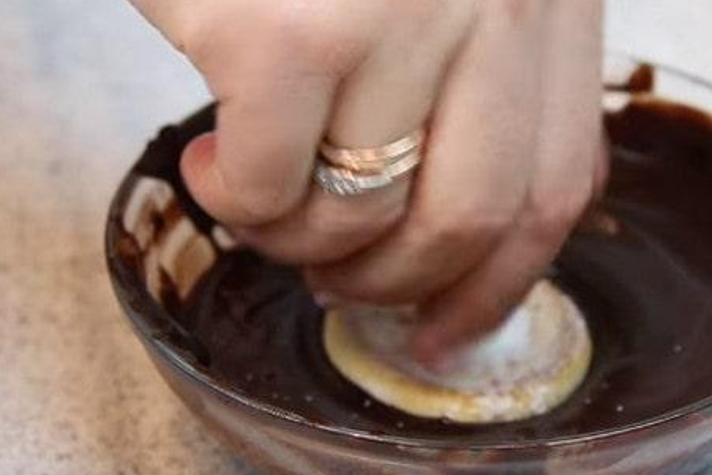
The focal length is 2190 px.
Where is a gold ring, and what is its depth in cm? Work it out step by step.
Location: (363, 179)
Endpoints: (316, 182), (422, 160)
Span in the image = √((422 − 316)² + (182 − 160)²) = 108 px
Real span ≈ 2.0 cm
Distance from the camera = focal length × real span / span in the image = 2190 × 2.0 / 108 = 40.6 cm
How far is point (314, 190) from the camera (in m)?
0.41
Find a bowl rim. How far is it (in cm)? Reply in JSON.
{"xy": [540, 442], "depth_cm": 38.5}
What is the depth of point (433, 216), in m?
0.41
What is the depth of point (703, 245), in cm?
49.3
